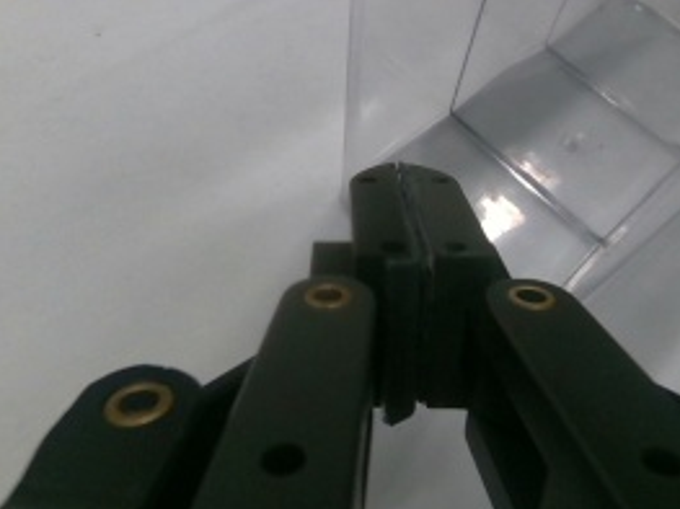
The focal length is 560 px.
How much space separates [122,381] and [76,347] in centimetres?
6.1

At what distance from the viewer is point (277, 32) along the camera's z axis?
0.168 metres

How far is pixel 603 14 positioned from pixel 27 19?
0.576 feet

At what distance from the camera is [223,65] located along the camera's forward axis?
0.161m

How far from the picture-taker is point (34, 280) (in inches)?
5.06

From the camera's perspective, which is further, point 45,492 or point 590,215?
point 590,215

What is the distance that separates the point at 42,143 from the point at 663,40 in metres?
0.183

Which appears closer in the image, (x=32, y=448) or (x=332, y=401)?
(x=332, y=401)

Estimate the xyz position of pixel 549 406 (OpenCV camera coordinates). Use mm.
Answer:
(24, 17, 62)

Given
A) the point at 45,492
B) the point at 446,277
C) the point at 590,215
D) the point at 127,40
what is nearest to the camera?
the point at 45,492

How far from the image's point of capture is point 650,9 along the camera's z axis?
7.02 inches

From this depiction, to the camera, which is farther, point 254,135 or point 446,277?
point 254,135

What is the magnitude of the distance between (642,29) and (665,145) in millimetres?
47

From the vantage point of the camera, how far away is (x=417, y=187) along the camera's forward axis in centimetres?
11.0

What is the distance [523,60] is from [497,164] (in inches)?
1.60

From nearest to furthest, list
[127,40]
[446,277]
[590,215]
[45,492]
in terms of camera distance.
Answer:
[45,492] → [446,277] → [590,215] → [127,40]

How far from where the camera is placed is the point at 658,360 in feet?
0.404

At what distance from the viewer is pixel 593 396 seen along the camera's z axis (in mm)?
62

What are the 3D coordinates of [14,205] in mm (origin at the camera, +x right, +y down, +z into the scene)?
(-78, -12, 137)

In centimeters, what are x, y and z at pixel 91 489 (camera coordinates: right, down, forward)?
(-2.4, 2.2, 5.4)

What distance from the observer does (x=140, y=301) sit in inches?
5.00

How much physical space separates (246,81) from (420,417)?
4.01 inches

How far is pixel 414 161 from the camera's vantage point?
14.5 centimetres
